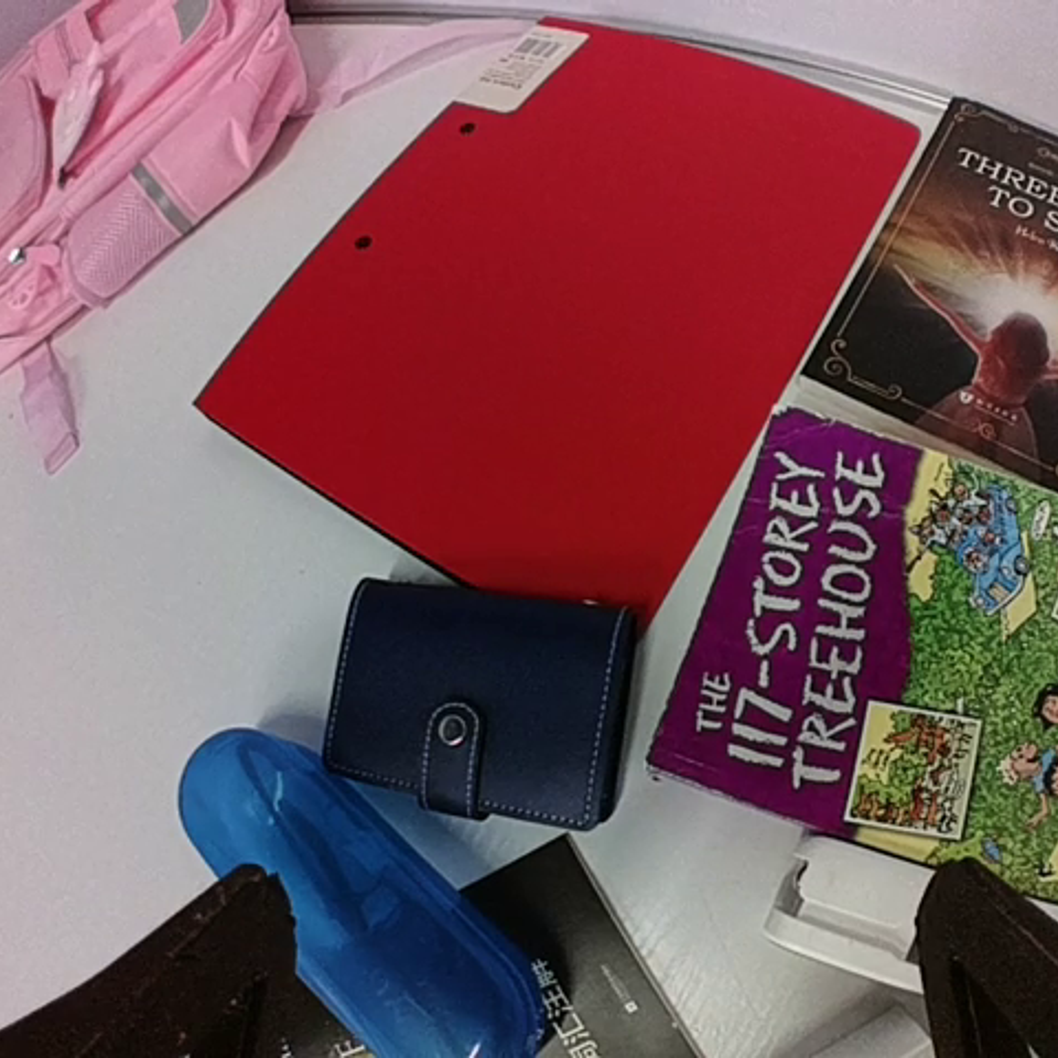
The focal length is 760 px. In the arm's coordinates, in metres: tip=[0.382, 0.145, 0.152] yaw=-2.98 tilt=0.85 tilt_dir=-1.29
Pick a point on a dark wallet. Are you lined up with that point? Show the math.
Dark wallet: at (479, 704)
Spot straight below the gripper: (685, 857)
Error right in the picture ≈ -0.066 m
Error up in the picture ≈ 0.052 m
Picture right, in the arm's axes = (cos(yaw), sin(yaw)) = (cos(-2.98), sin(-2.98)) = (-0.987, -0.161)
Picture up, in the arm's axes = (-sin(yaw), cos(yaw)) = (0.161, -0.987)
Move = error right * picture right + error up * picture up = -0.066 * (-0.987, -0.161) + 0.052 * (0.161, -0.987) = (0.074, -0.041) m
Goal = tip + move = (0.382, 0.145) + (0.074, -0.041) = (0.456, 0.104) m
Length of the move = sqrt(0.074^2 + (-0.041)^2) = 0.085 m
Lined up (within 0.02 m)? 0.085 >= 0.02, so no
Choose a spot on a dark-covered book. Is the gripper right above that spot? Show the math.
Dark-covered book: at (1012, 318)
Spot straight below the gripper: (685, 857)
Error right in the picture ≈ 0.148 m
Error up in the picture ≈ 0.197 m
Picture right, in the arm's axes = (cos(yaw), sin(yaw)) = (cos(-2.98), sin(-2.98)) = (-0.987, -0.161)
Picture up, in the arm's axes = (-sin(yaw), cos(yaw)) = (0.161, -0.987)
Move = error right * picture right + error up * picture up = 0.148 * (-0.987, -0.161) + 0.197 * (0.161, -0.987) = (-0.114, -0.218) m
Goal = tip + move = (0.382, 0.145) + (-0.114, -0.218) = (0.268, -0.073) m
Length of the move = sqrt((-0.114)^2 + (-0.218)^2) = 0.246 m
Lined up (within 0.02 m)? 0.246 >= 0.02, so no
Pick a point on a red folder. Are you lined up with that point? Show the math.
Red folder: at (527, 362)
Spot straight below the gripper: (685, 857)
Error right in the picture ≈ -0.057 m
Error up in the picture ≈ 0.193 m
Picture right, in the arm's axes = (cos(yaw), sin(yaw)) = (cos(-2.98), sin(-2.98)) = (-0.987, -0.161)
Picture up, in the arm's axes = (-sin(yaw), cos(yaw)) = (0.161, -0.987)
Move = error right * picture right + error up * picture up = -0.057 * (-0.987, -0.161) + 0.193 * (0.161, -0.987) = (0.087, -0.181) m
Goal = tip + move = (0.382, 0.145) + (0.087, -0.181) = (0.469, -0.036) m
Length of the move = sqrt(0.087^2 + (-0.181)^2) = 0.201 m
Lined up (within 0.02 m)? 0.201 >= 0.02, so no
